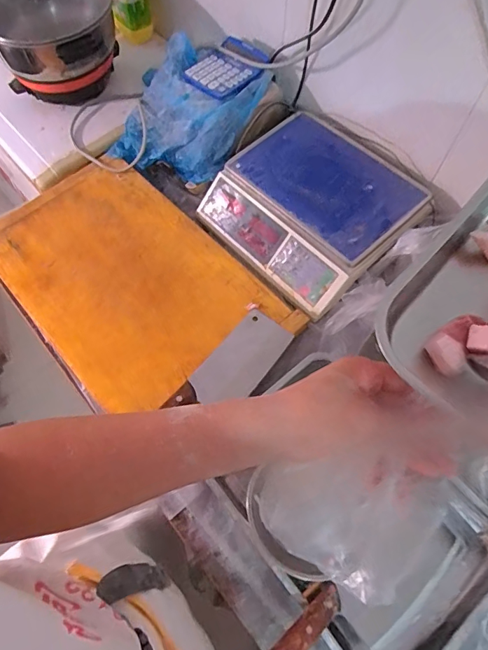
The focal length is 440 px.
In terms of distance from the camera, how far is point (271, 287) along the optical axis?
84.8cm

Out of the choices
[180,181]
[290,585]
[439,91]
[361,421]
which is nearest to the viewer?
[361,421]

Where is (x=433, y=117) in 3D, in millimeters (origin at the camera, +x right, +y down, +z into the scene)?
(331, -365, 769)

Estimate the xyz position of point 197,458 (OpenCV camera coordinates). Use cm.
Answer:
(-4.0, 11.0, 36.9)

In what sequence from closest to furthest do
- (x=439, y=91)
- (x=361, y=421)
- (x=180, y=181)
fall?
1. (x=361, y=421)
2. (x=439, y=91)
3. (x=180, y=181)

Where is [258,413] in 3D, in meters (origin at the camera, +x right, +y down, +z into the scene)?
(0.011, 0.071, 0.368)

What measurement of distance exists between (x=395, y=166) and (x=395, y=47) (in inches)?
8.04

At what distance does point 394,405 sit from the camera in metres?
0.41

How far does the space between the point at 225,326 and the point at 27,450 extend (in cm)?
45.3

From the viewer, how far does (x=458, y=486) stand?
40.0 centimetres

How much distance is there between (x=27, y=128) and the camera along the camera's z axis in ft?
3.30

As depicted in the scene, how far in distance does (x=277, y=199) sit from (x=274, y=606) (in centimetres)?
64.8

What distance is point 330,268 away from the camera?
771 mm

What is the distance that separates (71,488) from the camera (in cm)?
35.8

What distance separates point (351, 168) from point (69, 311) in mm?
593

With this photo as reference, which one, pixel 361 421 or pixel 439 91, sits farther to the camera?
pixel 439 91

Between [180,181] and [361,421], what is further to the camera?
[180,181]

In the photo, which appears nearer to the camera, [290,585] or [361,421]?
[361,421]

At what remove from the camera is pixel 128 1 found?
103.6cm

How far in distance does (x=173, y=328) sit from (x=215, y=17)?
0.90 m

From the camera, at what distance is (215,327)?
0.76 m

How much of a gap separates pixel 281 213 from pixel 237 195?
0.337 ft

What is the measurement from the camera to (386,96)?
2.681 ft
